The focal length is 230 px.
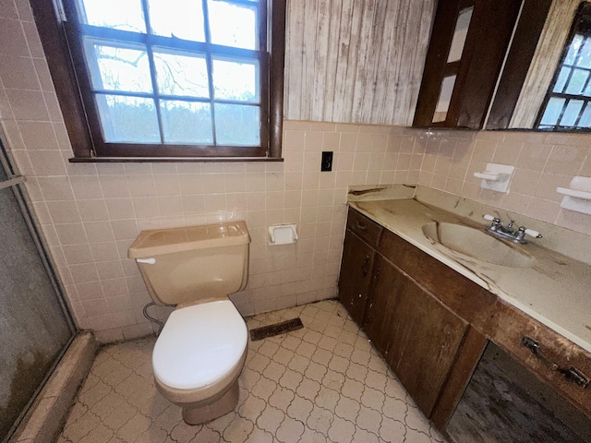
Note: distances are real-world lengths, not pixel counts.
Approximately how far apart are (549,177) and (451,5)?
978 millimetres

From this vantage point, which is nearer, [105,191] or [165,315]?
[105,191]

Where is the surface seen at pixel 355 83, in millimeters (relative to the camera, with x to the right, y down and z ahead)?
(348, -806, 1371)

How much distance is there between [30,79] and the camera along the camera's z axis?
97cm

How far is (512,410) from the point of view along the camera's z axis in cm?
122

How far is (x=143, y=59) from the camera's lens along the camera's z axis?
1086mm

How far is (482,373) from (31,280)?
2.50 meters

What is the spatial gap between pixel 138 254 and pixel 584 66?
2.09 meters

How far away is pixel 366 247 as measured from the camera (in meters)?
1.48

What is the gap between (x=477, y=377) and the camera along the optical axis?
139cm

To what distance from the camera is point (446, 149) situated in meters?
1.53

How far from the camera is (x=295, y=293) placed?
5.98ft

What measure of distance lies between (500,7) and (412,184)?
974mm

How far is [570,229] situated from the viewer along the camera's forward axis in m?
1.02

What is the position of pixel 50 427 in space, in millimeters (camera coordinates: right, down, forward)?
(-1074, 905, 1029)

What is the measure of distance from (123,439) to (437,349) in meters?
1.47

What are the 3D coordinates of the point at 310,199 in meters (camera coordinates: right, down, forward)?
(0.10, -0.14, 1.56)

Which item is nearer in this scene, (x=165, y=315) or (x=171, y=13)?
(x=171, y=13)

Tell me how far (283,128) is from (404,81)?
81cm

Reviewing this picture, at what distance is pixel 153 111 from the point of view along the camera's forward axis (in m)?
1.16

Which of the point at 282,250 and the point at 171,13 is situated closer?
the point at 171,13
